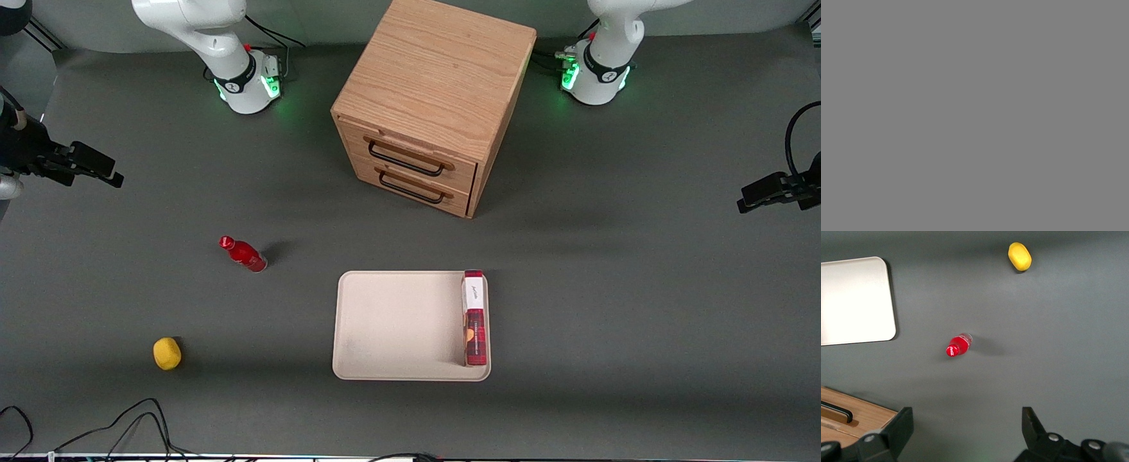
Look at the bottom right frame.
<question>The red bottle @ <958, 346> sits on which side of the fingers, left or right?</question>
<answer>left</answer>
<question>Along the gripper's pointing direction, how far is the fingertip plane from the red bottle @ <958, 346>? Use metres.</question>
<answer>~0.290 metres</answer>
